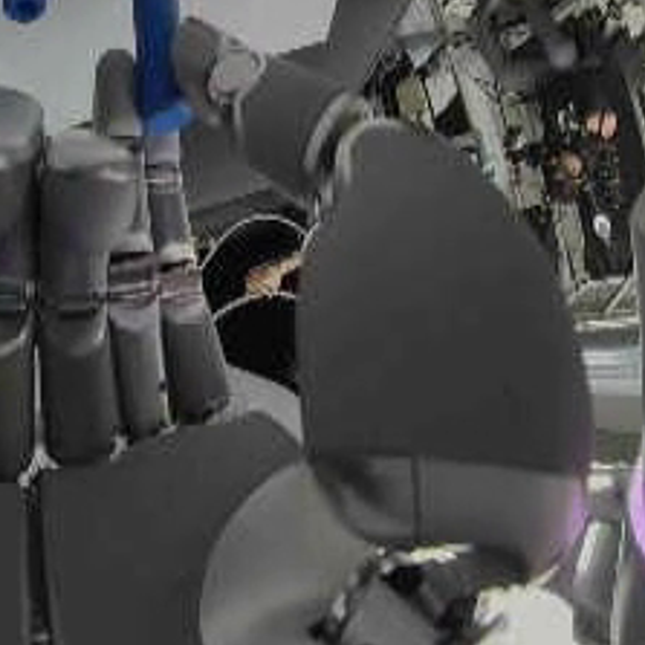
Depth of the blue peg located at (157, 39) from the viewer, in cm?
9.3
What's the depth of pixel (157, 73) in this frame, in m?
0.094
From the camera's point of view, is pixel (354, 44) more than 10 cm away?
Yes
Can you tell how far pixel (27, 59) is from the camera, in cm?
11.2
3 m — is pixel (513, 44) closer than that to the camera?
Yes
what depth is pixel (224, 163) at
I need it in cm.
38.5
